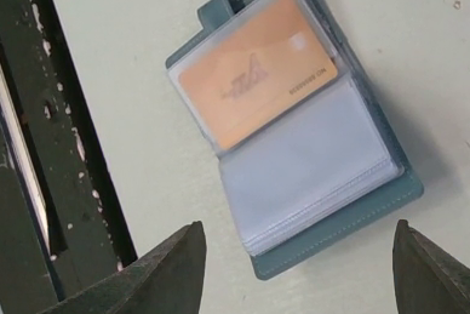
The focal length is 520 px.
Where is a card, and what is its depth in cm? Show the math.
Pixel: (267, 67)
Edges: (196, 110), (314, 32)
Apparent size = sqrt((314 - 196)^2 + (110 - 32)^2) = 141 px
Real size ≈ 8.5 cm
Distance = focal length * real size / apparent size = 520 * 8.5 / 141 = 31.3 cm
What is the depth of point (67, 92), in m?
0.369
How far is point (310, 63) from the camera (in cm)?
29.5
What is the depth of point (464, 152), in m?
0.281
